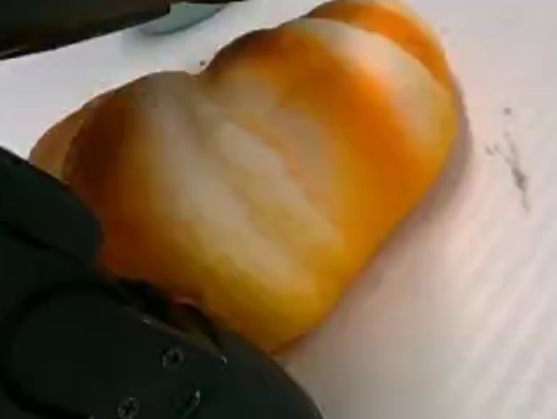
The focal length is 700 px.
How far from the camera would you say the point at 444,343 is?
0.427ft

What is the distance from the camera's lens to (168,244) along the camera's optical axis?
121mm

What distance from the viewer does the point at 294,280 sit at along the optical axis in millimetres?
130

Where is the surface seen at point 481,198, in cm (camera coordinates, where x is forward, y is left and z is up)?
(14.7, -4.1, 0.2)

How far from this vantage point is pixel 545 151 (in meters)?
0.15

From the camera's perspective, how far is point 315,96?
0.14 metres

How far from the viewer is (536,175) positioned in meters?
0.14

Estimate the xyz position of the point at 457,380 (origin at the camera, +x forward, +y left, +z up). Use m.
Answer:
(0.125, -0.030, -0.030)

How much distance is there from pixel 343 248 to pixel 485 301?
0.089 ft

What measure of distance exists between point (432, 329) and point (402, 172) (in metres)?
0.03

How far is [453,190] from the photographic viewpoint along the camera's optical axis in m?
0.15

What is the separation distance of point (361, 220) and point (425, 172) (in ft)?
0.06

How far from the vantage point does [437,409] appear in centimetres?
12.3
